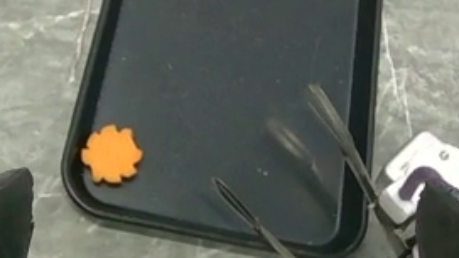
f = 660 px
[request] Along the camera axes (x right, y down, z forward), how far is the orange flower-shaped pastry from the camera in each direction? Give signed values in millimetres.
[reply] (-101, 33, 500)
